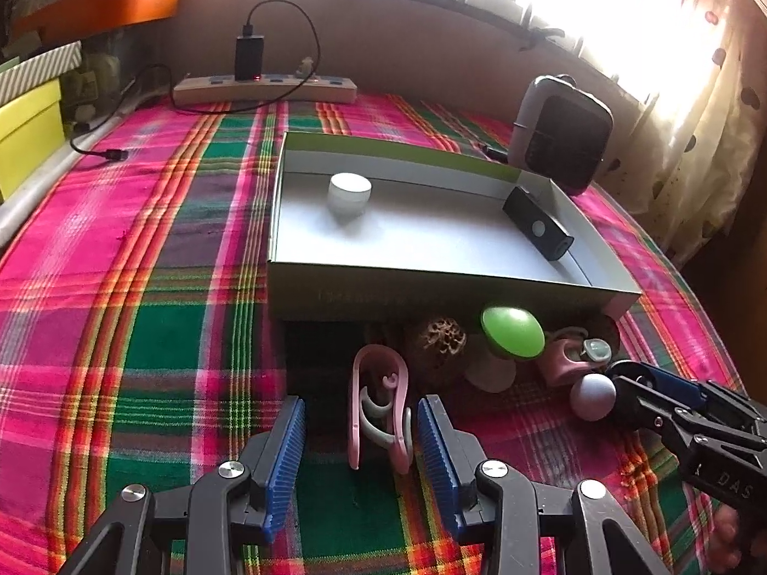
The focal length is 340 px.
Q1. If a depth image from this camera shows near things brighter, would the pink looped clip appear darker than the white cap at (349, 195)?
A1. No

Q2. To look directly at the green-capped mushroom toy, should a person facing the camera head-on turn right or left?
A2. Left

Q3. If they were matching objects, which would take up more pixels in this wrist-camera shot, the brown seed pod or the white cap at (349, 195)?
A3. The brown seed pod

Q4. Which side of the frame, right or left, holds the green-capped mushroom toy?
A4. Right

